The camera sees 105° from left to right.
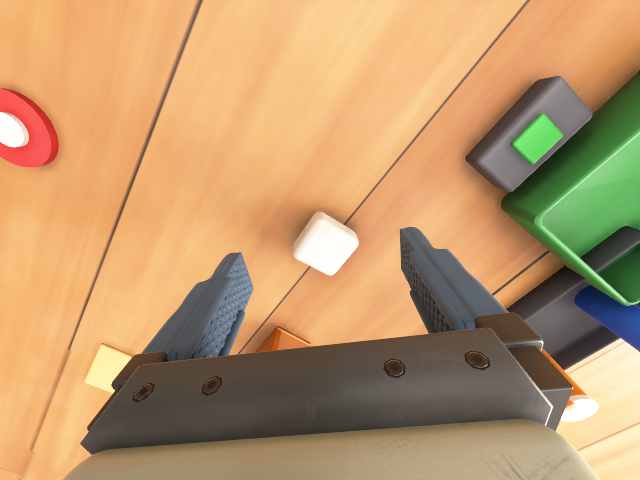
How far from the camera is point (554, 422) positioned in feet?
0.20

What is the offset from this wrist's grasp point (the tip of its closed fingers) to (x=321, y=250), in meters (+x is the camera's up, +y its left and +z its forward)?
(0.005, 0.000, 0.016)

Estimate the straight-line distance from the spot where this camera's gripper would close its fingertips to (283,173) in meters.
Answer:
0.07

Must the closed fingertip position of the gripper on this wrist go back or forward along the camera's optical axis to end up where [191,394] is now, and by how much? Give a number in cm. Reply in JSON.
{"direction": "back", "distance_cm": 9.5}

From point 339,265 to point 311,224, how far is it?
3.6 centimetres

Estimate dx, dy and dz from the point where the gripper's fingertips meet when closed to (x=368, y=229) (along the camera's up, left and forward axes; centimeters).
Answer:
(2.0, -3.5, 3.3)

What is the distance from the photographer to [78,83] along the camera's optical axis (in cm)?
14.9

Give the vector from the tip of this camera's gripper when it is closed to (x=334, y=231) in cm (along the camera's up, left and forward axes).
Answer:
(1.8, -0.8, 1.0)

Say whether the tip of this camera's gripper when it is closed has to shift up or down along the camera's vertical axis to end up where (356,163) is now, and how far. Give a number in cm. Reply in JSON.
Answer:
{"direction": "up", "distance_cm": 6.3}

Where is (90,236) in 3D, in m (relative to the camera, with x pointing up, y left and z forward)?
(0.003, 0.178, 0.193)

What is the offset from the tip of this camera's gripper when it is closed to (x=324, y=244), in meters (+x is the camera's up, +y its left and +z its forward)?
(0.009, -0.002, 0.014)

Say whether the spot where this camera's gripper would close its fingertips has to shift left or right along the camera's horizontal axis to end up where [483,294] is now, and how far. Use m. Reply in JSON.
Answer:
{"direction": "right", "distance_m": 0.054}

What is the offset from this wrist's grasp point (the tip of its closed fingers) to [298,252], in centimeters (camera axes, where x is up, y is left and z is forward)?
(0.4, 1.6, 1.6)

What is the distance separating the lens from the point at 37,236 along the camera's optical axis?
19.4 cm

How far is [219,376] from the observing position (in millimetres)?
62

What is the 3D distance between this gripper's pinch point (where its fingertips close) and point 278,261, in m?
0.06

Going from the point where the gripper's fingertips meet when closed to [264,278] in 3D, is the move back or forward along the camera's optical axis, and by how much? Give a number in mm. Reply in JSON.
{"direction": "forward", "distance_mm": 54}

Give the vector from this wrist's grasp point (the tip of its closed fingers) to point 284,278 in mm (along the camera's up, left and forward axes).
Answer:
(-20, 31, 53)

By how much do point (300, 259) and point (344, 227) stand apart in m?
0.04

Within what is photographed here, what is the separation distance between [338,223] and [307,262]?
3.5 cm
